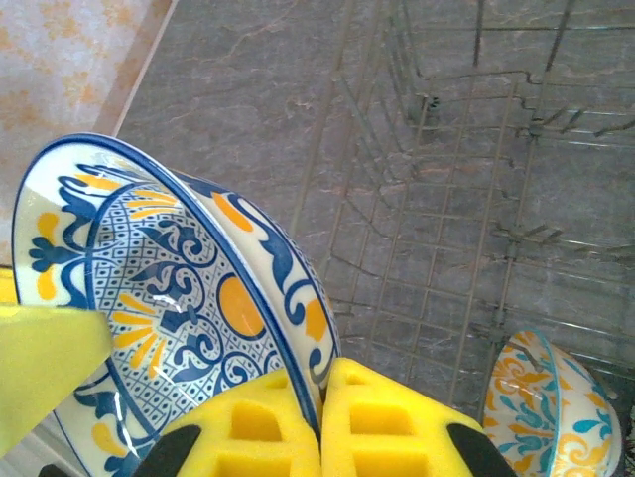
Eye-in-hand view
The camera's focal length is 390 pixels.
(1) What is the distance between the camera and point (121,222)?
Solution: Approx. 5.3 in
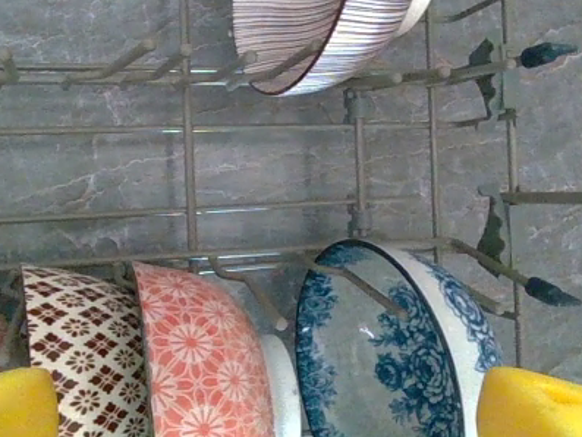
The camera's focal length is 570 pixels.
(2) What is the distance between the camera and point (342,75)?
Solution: Approx. 8.7 in
